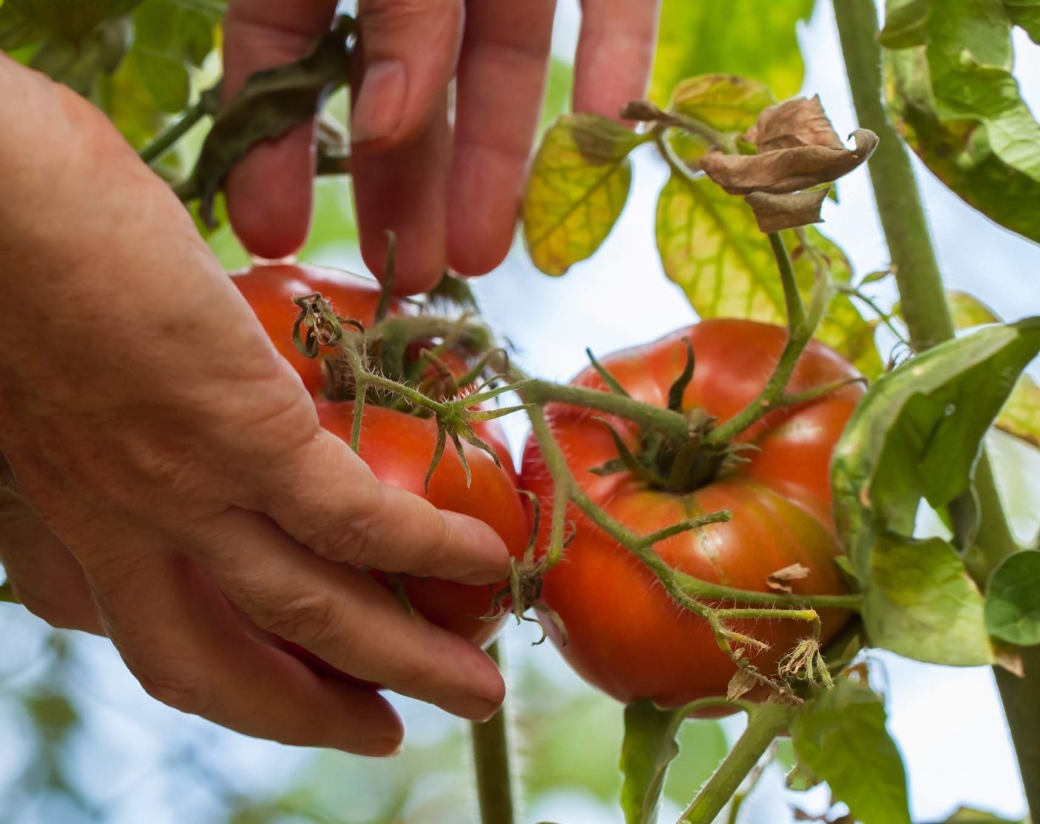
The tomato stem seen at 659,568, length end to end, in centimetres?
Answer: The estimate for the length of the tomato stem seen at 659,568 is 7.7 cm.
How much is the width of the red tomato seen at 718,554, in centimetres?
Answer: To fit around the red tomato seen at 718,554, the fingers should spread 8.9 cm.
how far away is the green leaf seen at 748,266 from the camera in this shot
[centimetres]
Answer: Measured from the camera, the green leaf seen at 748,266 is 43.1 cm away.
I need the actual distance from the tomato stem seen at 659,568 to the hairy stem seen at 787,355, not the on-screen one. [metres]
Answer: The distance from the tomato stem seen at 659,568 to the hairy stem seen at 787,355 is 0.061 m.
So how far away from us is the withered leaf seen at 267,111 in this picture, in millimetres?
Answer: Seen from the camera, the withered leaf seen at 267,111 lies at a depth of 424 mm.
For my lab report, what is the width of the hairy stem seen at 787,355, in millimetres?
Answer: From the image, the width of the hairy stem seen at 787,355 is estimated at 4 mm.
